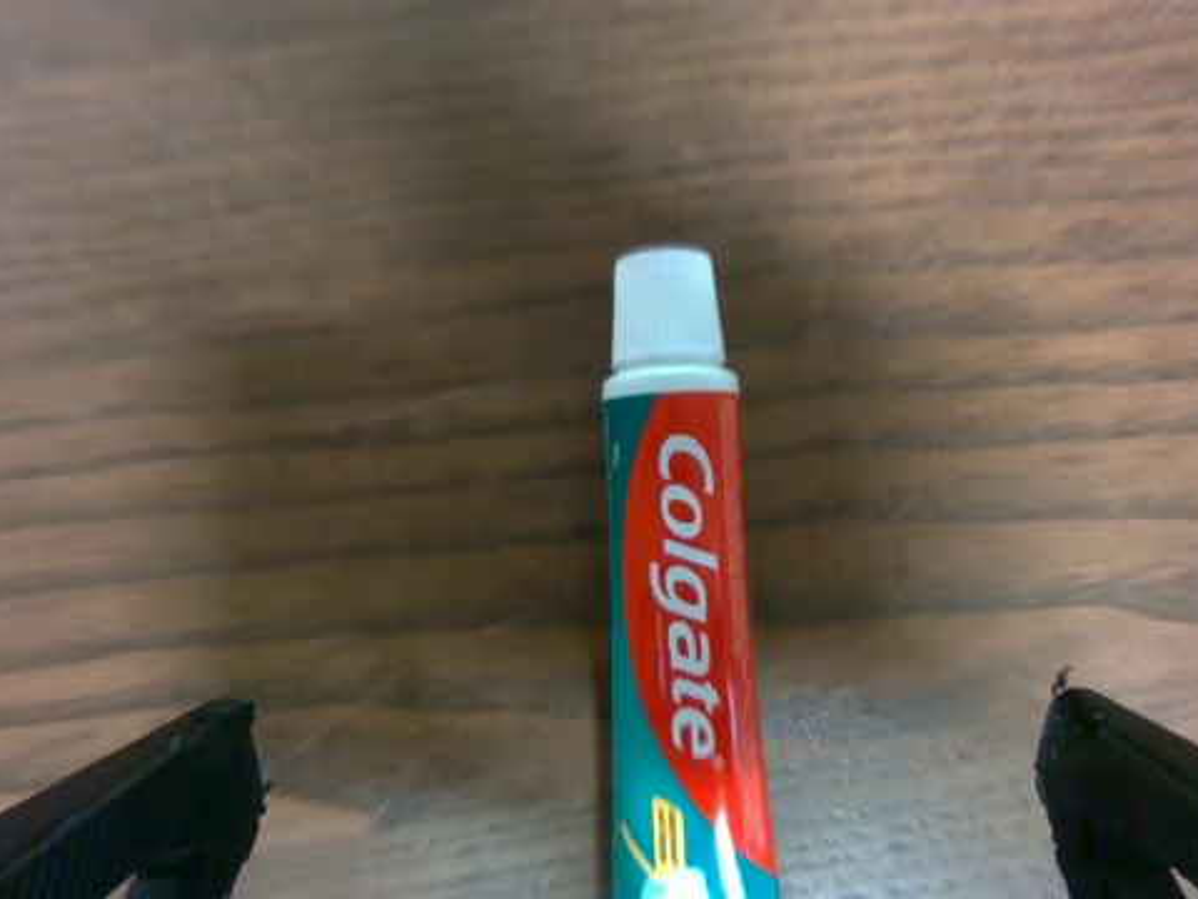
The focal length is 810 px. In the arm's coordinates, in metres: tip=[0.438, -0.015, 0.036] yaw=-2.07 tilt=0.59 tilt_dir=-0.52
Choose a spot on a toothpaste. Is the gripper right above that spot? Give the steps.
Toothpaste: at (692, 815)
Where the gripper would land: (626, 700)
Offset right in the picture ≈ 0.010 m
Offset up in the picture ≈ -0.016 m
Picture right, in the arm's axes = (cos(yaw), sin(yaw)) = (cos(-2.07), sin(-2.07)) = (-0.479, -0.878)
Picture up, in the arm's axes = (-sin(yaw), cos(yaw)) = (0.878, -0.479)
Move = offset right × picture right + offset up × picture up = 0.010 × (-0.479, -0.878) + (-0.016) × (0.878, -0.479) = (-0.019, -0.001) m
New position = tip + move = (0.438, -0.015) + (-0.019, -0.001) = (0.419, -0.016) m
Length of the move = √((-0.019)² + (-0.001)²) = 0.019 m
Lined up (within 0.02 m)? 0.019 < 0.02, so yes
